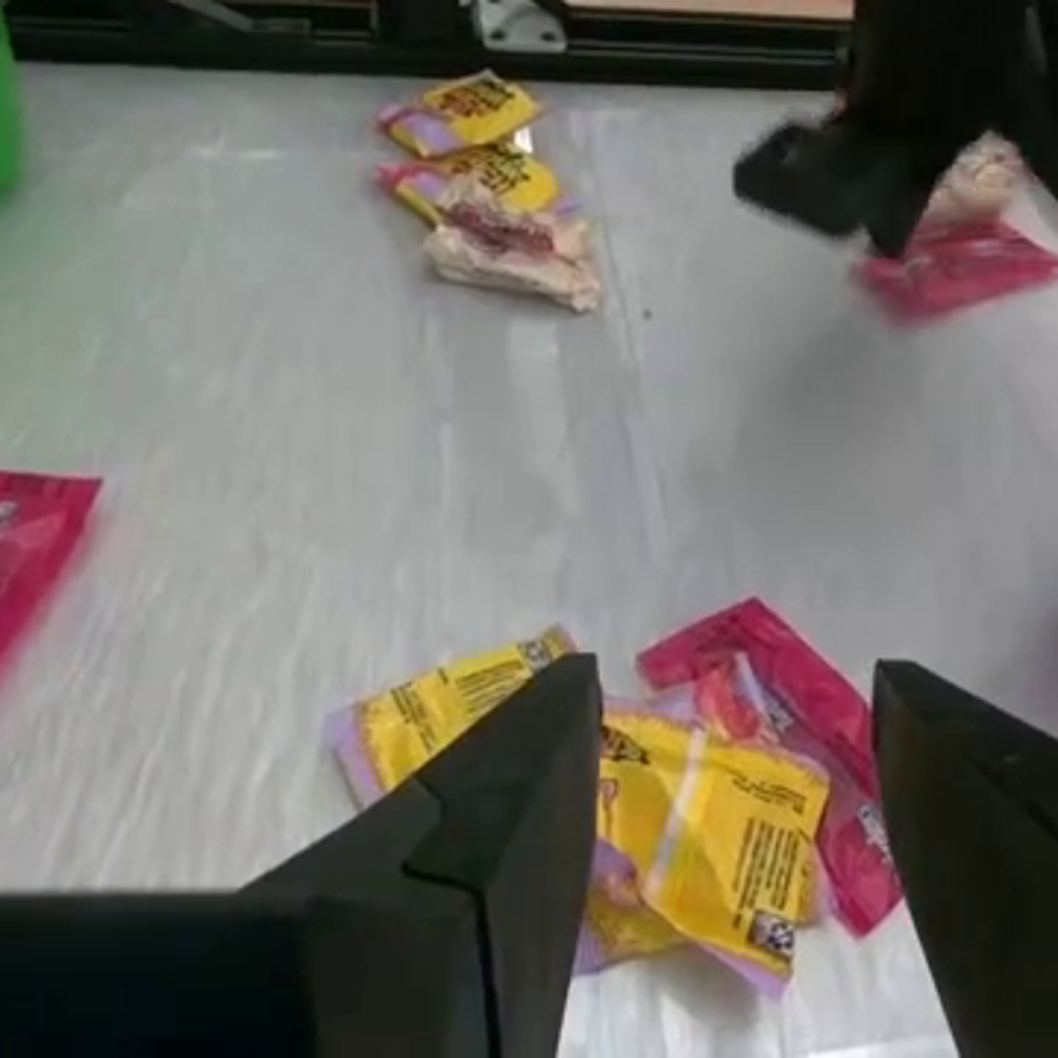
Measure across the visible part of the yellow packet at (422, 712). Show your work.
True size ~ 8.2 cm
Edge pixels: (344, 765), (552, 626)
Apparent size = sqrt((552 - 344)**2 + (765 - 626)**2) = 250 px
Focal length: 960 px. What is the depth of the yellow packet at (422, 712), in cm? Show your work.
Distance from the camera = focal length * true size / apparent size = 960 * 8.2 / 250 = 31.5 cm
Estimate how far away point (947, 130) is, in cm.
36.9
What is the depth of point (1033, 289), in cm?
49.6
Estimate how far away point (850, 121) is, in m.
0.37
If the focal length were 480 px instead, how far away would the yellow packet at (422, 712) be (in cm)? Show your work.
Distance from the camera = focal length * true size / apparent size = 480 * 8.2 / 250 = 15.7 cm
